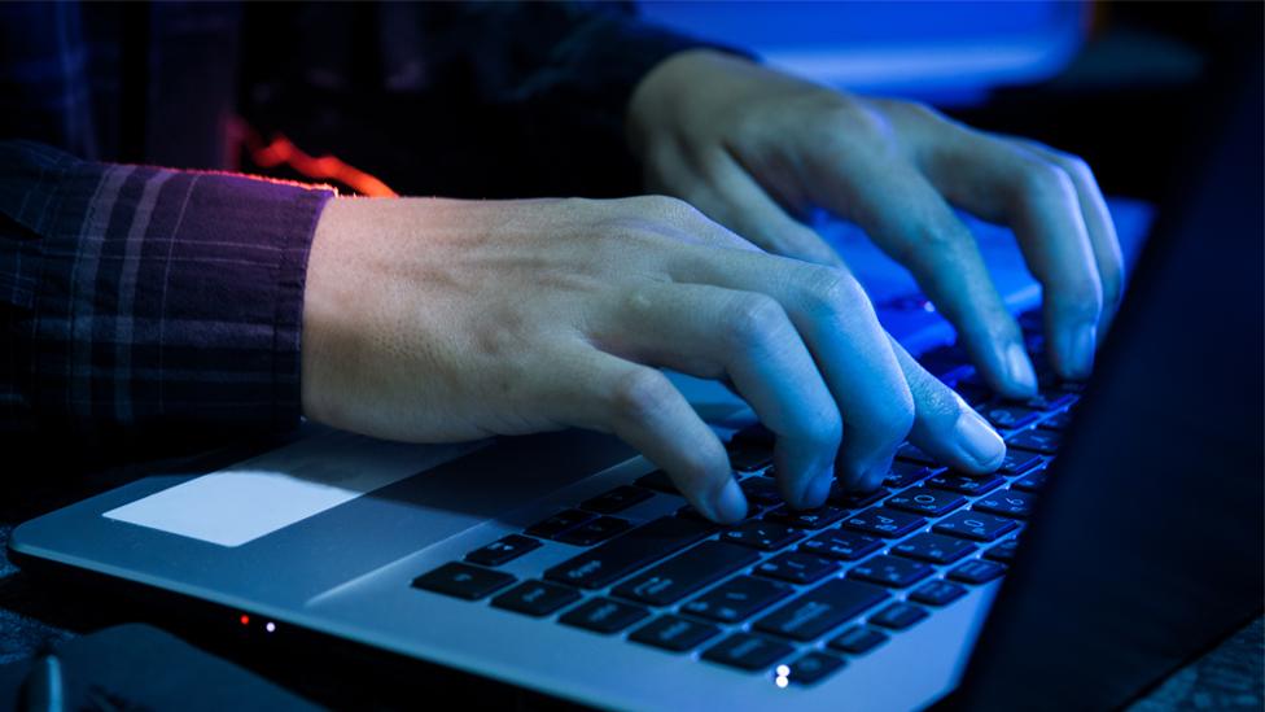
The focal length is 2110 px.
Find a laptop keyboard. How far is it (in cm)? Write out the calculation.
Pixel: (786, 553)
Endpoints: (412, 584), (1045, 480)
Span in pixels = √((1045 − 412)² + (584 − 480)²) = 641 px
True span ≈ 17.0 cm
Depth = focal length × true span ÷ span in pixels = 2110 × 17.0 ÷ 641 = 56.0 cm
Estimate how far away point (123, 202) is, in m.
0.696
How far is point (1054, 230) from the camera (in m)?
0.749
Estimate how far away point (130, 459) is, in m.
0.706
